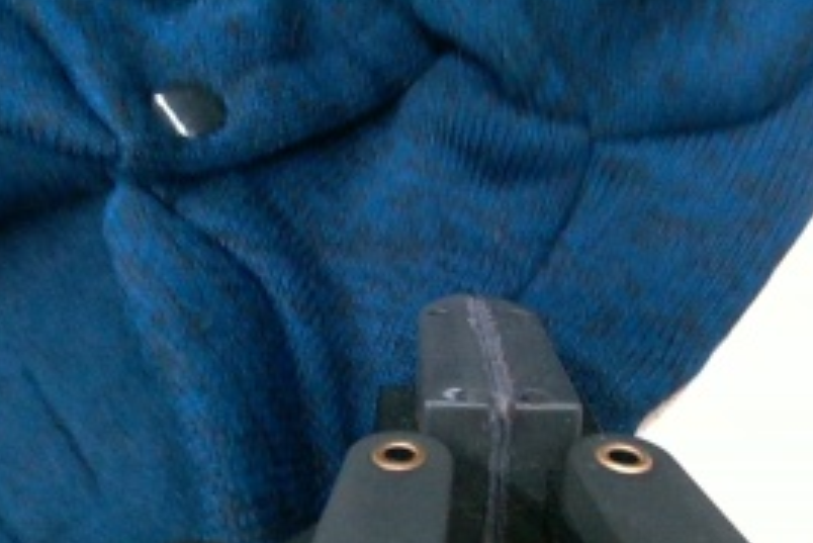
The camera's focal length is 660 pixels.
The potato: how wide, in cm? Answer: I'd need a view that shows the potato, and this one doesn't.
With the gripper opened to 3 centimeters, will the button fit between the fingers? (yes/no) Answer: Yes
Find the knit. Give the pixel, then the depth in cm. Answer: (65, 392), 13.2 centimeters
